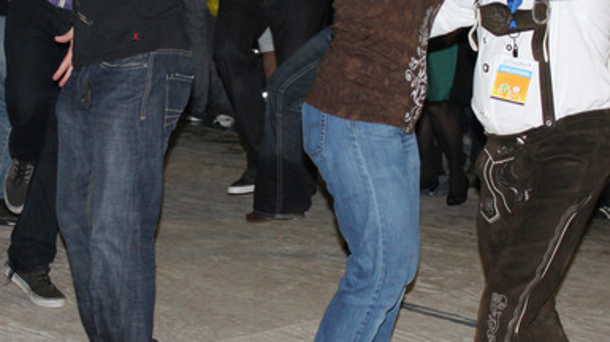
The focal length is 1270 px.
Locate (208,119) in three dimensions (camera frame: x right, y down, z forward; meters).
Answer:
(-0.78, -0.41, 10.21)

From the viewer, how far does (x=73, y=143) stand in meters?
4.03

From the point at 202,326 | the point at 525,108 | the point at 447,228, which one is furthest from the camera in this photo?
the point at 447,228

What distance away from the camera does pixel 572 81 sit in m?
3.67

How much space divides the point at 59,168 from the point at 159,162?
34 cm

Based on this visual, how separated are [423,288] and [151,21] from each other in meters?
2.46

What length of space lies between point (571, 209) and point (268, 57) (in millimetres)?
5991

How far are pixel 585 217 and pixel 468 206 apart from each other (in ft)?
12.9

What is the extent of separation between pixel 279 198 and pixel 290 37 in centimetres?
97

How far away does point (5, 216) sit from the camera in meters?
6.62

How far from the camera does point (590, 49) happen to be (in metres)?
3.68

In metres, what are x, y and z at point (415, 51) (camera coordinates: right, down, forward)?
(0.33, -0.36, 3.79)

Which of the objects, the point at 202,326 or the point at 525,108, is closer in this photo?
the point at 525,108

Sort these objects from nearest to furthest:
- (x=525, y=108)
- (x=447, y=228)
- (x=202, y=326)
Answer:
(x=525, y=108)
(x=202, y=326)
(x=447, y=228)

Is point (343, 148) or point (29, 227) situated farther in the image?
point (29, 227)

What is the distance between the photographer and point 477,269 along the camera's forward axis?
6232 millimetres

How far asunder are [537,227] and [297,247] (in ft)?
9.48

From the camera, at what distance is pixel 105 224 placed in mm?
3948

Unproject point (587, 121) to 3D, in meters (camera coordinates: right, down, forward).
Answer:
(0.82, -0.15, 3.71)

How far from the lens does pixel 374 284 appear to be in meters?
3.75

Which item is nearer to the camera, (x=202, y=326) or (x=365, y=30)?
(x=365, y=30)

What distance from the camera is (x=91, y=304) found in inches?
161

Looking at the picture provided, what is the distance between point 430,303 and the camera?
5.67m
